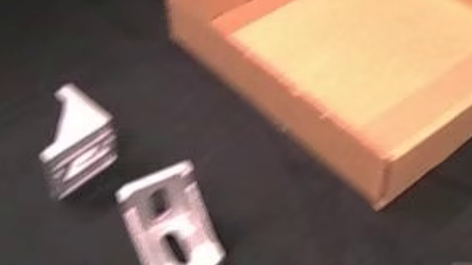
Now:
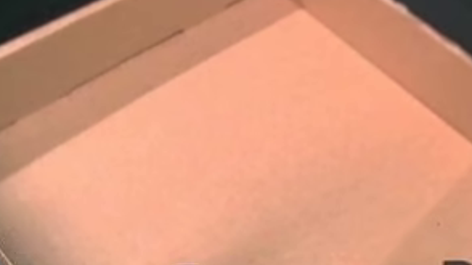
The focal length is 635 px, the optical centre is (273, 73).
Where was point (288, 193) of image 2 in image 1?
[382, 45]
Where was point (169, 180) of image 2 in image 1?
[312, 39]
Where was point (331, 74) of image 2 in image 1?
out of view
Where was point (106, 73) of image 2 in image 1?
out of view
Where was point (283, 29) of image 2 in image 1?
out of view
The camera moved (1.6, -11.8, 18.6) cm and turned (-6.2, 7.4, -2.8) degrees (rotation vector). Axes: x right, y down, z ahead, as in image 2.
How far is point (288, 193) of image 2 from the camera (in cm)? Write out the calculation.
Same point in image 1: (382, 45)
Lens distortion: small
Without the rotation = (382, 45) rotated by (6.2, -7.4, 2.8) degrees = (302, -20)
Parallax in y = -20 − 193 = -213 px
Pixels from centre = -20 − 73 = -93 px
Depth = (focal length × move down − pixels from centre × move ahead) / parallax = (635 × (-11.8) − (-93) × 18.6) / (-213) = (-7493 − (-1729.8)) / (-213) = -5763.2 / (-213) = 27.1 cm
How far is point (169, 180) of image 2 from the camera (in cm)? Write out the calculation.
Same point in image 1: (312, 39)
Lens distortion: small
Without the rotation = (312, 39) rotated by (6.2, -7.4, 2.8) degrees = (233, -31)
Parallax in y = -31 − 180 = -211 px
Pixels from centre = -31 − 73 = -104 px
Depth = (focal length × move down − pixels from centre × move ahead) / parallax = (635 × (-11.8) − (-104) × 18.6) / (-211) = (-7493 − (-1934.4)) / (-211) = -5558.6 / (-211) = 26.3 cm
